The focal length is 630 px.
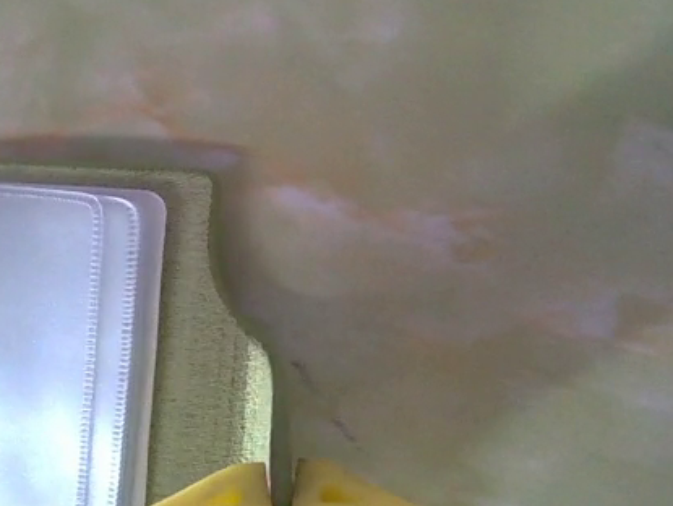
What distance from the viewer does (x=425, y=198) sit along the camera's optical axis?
4.57 inches

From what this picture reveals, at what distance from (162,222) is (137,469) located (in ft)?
0.156

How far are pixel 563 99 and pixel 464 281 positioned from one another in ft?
0.116

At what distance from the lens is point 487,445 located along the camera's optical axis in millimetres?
115

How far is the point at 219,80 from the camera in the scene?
122 mm

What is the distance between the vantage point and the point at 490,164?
114 mm

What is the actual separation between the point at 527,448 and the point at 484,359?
17mm

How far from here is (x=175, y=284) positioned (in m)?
0.120

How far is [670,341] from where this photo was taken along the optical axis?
0.362ft

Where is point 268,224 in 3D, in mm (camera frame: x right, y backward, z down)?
(-13, -120, -5)

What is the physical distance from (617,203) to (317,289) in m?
0.054

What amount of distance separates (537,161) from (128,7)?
0.085 meters

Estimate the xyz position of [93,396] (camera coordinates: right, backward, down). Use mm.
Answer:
(-46, -115, 27)

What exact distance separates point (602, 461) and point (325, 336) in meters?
0.052

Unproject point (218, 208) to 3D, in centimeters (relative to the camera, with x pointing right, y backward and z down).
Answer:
(-2.3, -12.2, -0.9)

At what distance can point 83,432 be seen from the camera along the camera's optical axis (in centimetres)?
11.5

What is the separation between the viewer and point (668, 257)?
11.0 centimetres

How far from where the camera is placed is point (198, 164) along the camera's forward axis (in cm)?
12.2
